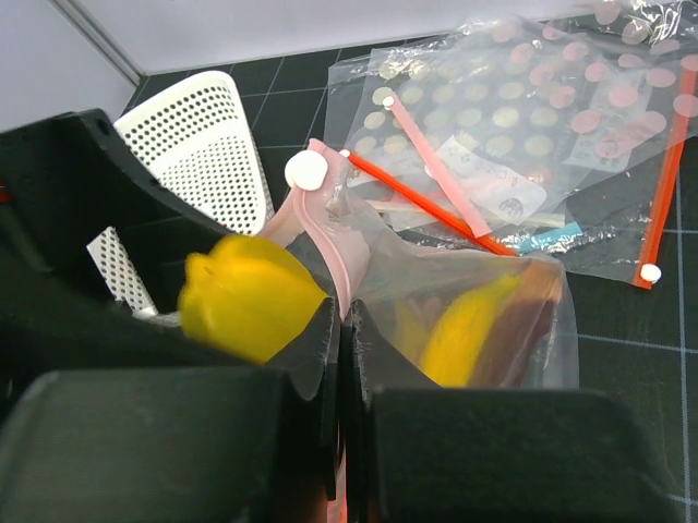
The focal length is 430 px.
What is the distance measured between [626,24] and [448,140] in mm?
233

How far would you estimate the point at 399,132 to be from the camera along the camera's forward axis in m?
0.530

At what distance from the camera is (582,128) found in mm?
440

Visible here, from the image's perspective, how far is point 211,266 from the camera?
0.155 m

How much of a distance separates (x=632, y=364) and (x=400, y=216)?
0.833 ft

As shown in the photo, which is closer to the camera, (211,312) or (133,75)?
(211,312)

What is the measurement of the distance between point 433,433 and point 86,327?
113 mm

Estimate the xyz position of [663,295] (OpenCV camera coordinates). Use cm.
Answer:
(26.2, 2.9, 35.4)

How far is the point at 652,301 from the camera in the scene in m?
0.355

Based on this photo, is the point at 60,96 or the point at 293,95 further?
the point at 60,96

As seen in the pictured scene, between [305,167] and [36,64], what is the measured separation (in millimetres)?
790

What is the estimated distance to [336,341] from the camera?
0.103 m

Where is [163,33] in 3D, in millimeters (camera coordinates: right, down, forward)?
(-331, -402, 746)

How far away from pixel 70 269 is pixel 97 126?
0.061m

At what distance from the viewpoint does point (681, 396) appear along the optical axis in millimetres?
320

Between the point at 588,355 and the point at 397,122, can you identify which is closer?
the point at 588,355

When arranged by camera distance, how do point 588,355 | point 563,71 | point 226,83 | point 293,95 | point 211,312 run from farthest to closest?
point 293,95, point 226,83, point 563,71, point 588,355, point 211,312

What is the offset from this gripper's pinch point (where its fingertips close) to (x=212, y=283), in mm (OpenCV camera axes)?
(-45, -10, -2)

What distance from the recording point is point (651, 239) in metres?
0.372

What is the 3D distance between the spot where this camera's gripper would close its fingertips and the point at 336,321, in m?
0.033

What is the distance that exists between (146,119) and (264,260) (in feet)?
1.874

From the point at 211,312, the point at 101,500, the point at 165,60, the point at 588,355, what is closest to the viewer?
the point at 101,500

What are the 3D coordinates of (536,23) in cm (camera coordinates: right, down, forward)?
(22.9, -29.3, 52.1)

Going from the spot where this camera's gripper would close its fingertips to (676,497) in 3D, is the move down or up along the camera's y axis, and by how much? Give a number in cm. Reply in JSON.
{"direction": "down", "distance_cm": 14.8}

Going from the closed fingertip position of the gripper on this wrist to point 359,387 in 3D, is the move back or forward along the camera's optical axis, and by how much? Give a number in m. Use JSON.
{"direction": "back", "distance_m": 0.075}

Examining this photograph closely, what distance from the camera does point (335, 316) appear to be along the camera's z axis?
122 mm

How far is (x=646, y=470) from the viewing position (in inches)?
1.22
